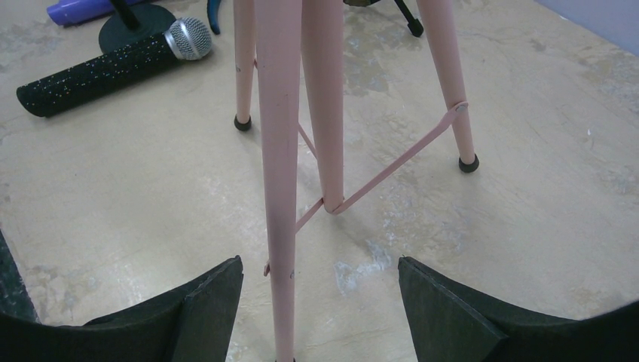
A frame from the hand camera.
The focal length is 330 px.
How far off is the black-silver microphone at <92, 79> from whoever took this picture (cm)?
39.3 centimetres
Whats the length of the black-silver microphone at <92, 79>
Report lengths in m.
0.233 metres
